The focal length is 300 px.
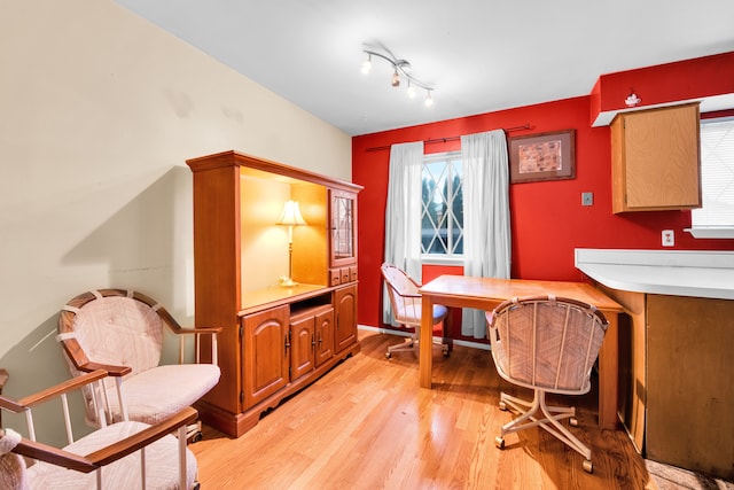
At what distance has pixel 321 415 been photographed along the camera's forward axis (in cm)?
204

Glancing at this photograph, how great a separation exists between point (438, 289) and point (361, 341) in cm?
146

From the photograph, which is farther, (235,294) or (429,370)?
(429,370)

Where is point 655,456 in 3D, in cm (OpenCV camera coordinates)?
(152, 111, 159)

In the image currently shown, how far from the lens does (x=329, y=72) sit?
2436mm

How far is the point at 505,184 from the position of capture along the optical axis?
3070 millimetres

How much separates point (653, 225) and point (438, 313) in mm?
1982

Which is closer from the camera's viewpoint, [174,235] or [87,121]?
[87,121]

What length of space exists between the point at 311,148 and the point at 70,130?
1991mm

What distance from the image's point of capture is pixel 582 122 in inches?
112

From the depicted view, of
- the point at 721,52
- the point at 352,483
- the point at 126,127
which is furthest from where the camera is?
the point at 721,52

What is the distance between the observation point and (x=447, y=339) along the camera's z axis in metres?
3.16

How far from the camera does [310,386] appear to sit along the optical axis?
2453mm

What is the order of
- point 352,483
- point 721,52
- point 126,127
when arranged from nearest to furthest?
1. point 352,483
2. point 126,127
3. point 721,52

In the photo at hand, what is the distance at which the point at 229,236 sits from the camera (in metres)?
1.88

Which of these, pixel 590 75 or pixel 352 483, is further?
pixel 590 75

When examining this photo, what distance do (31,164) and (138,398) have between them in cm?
124

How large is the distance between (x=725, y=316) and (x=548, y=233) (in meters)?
1.59

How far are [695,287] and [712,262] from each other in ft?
4.62

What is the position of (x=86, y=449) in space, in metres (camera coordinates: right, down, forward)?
(-1.04, 0.76, 1.11)

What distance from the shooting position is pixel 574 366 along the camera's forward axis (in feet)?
5.16

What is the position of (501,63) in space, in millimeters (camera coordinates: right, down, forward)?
(1039, -1397, 2320)

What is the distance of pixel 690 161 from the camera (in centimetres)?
226
